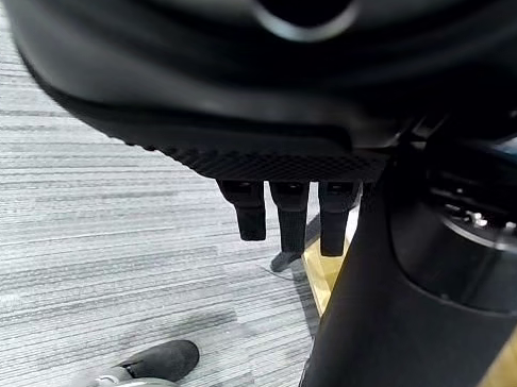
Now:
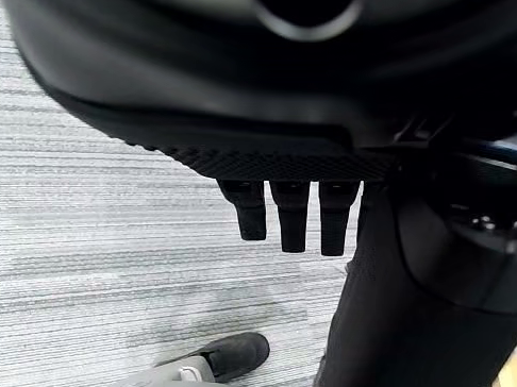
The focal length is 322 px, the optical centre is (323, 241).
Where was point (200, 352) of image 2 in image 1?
[124, 364]
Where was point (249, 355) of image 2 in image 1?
[176, 364]
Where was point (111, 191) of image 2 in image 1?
[10, 209]
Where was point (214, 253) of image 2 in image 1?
[132, 264]
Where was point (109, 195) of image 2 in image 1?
[7, 213]
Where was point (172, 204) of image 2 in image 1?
[82, 218]
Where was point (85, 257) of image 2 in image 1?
out of view
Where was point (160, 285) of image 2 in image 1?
[73, 302]
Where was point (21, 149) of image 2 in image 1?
out of view
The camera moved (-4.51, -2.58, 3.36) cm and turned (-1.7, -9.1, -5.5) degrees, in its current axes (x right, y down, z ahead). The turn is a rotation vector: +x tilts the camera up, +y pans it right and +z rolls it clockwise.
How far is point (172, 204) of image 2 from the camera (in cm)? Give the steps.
Match in image 1: (82, 218)
Lens distortion: small
With the camera's turn undone = (82, 218) rotated by (1.7, 9.1, 5.5) degrees = (156, 192)
Disparity in x = 156 - 172 = -16 px
Pixels from centre = 156 - 323 = -167 px
Depth = (focal length · move right - pixels from centre · move ahead) / disparity = (322 · (-4.51) - (-167) · 3.36) / (-16) = (-1452.22 - (-561.12)) / (-16) = -891.1 / (-16) = 55.7 cm
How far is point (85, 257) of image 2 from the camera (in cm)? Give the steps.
Match in image 1: out of view, so can't triangulate
Depth by eye ≈ 51.3 cm
